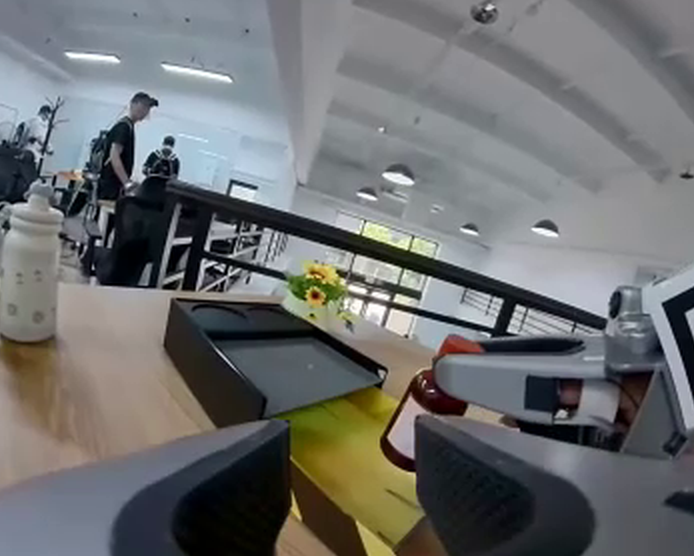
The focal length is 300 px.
<question>What's the z-distance of the spot at pixel (311,41) from the camera?</question>
<answer>The spot at pixel (311,41) lies at roughly 187 cm from the camera.</answer>
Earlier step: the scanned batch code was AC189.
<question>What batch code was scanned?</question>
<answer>The scanned batch code was AC189.</answer>
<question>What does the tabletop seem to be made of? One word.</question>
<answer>Wood</answer>
<question>From the camera's point of view, which is nearer: the spot at pixel (613,99) or the spot at pixel (485,227)?</question>
<answer>In the comparison between the spot at pixel (613,99) and the spot at pixel (485,227), the closer to the camera is the spot at pixel (613,99).</answer>
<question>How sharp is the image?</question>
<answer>Somewhat soft and blurry</answer>
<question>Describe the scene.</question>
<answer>A gripper reaches over a light tabletop holding a black tray, a white bottle, a dark red bottle and yellow flowers, with another robotic gripper at the right. Behind a dark railing is a bright, open room with hanging lamps, and people stand in the background at the left.</answer>
<question>Can you see whether the bottle at pixel (431,401) or the spot at pixel (349,465) is farther from the camera?</question>
<answer>Of the pair the bottle at pixel (431,401) and the spot at pixel (349,465), the one farther out is the spot at pixel (349,465).</answer>
<question>Give the 3D distance separating the bottle at pixel (431,401) and the spot at pixel (349,465).</question>
<answer>The bottle at pixel (431,401) and the spot at pixel (349,465) are 16 cm apart.</answer>
